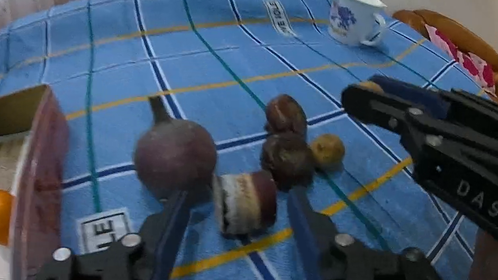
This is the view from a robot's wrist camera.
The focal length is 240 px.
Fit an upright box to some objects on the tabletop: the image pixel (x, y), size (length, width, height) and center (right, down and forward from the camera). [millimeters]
dark brown fruit: [174, 155]; [43, 40, 43]; [-42, 16, 137] mm

